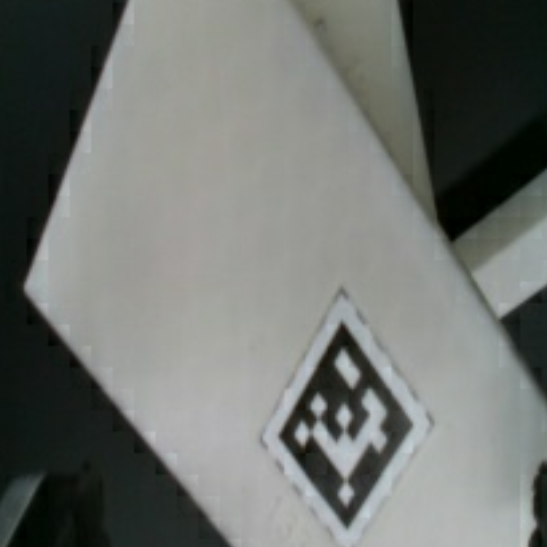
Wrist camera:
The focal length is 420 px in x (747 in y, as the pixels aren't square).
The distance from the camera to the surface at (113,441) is 0.296 meters.
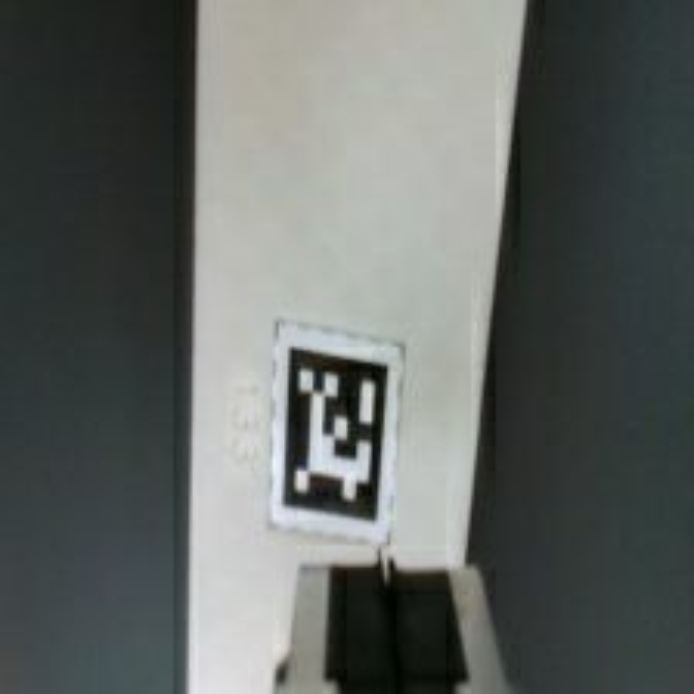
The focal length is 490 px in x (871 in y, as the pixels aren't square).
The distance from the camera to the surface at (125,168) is 0.124 meters.
